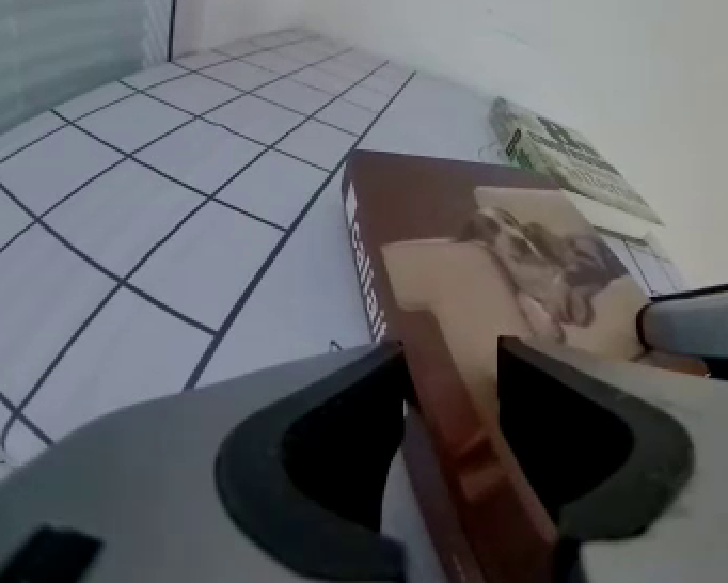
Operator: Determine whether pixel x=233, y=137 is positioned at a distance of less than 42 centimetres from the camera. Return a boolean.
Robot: True
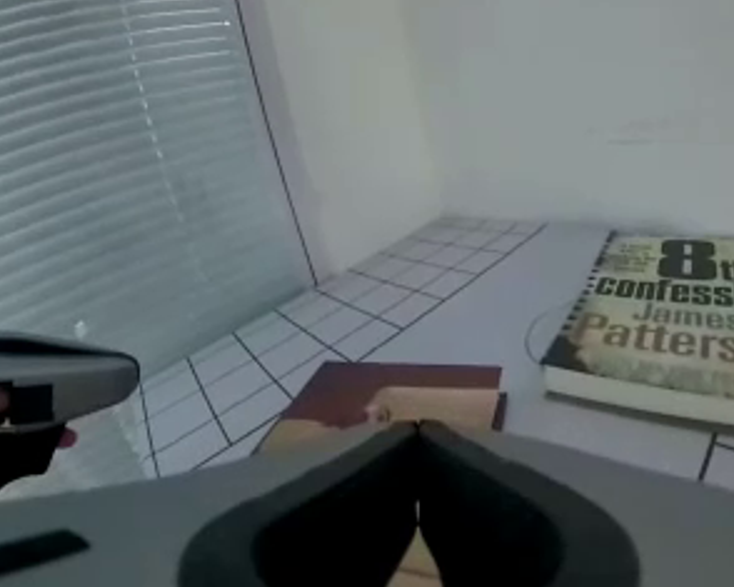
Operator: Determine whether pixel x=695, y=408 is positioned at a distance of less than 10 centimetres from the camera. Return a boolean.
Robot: False
